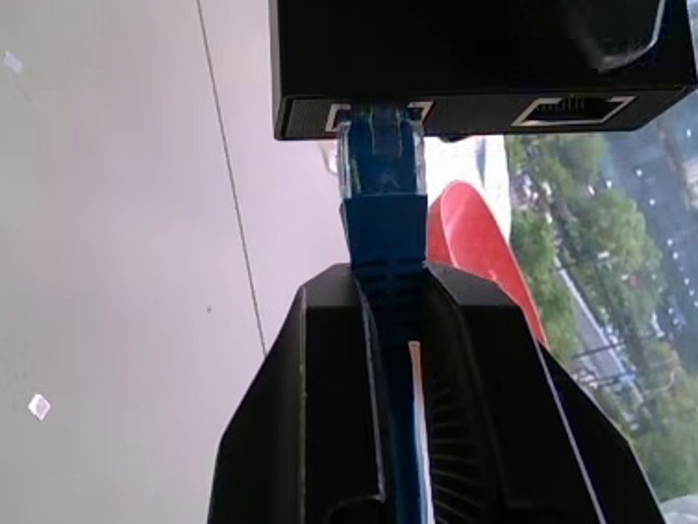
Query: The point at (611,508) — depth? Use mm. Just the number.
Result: 65
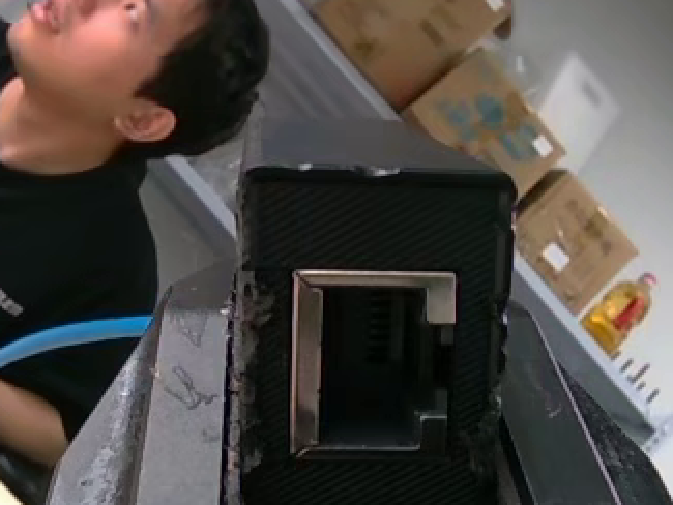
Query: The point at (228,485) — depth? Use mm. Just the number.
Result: 65
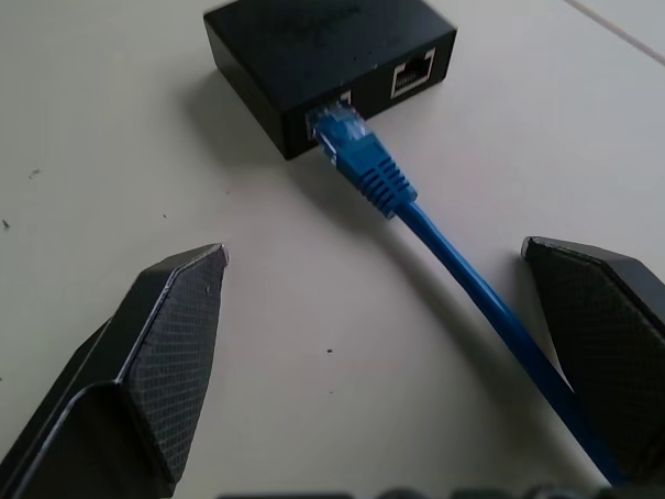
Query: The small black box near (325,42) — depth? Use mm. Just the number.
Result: 118
